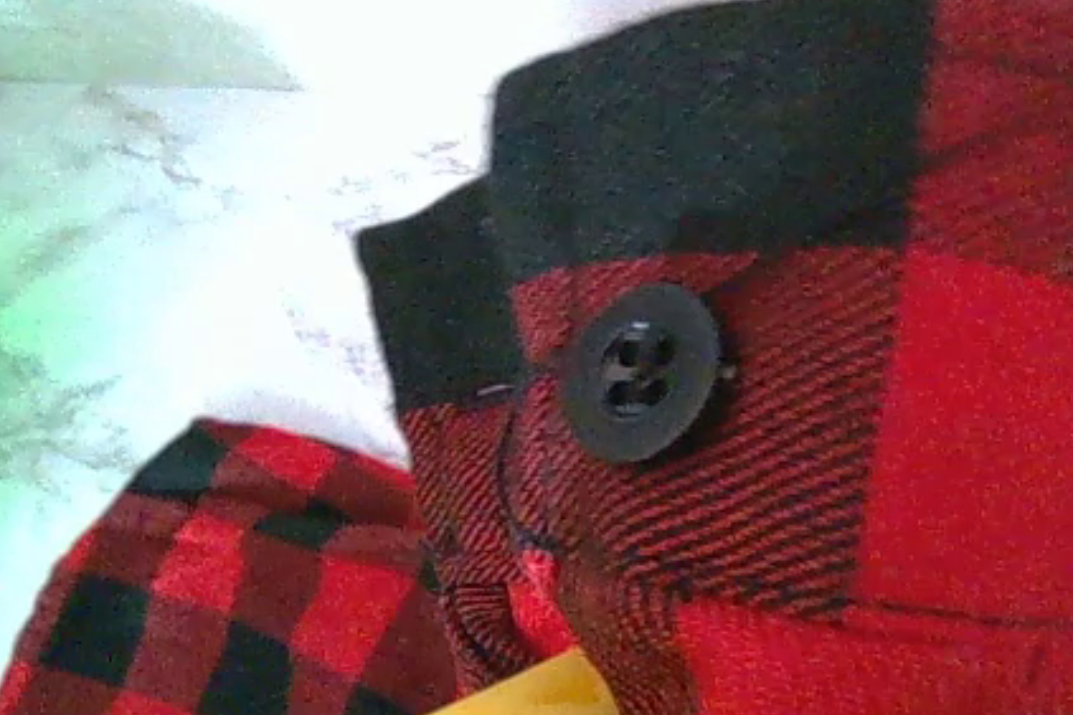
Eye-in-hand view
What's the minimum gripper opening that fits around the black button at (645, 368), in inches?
0.4 in.

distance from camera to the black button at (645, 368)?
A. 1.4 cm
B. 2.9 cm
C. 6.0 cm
C. 6.0 cm

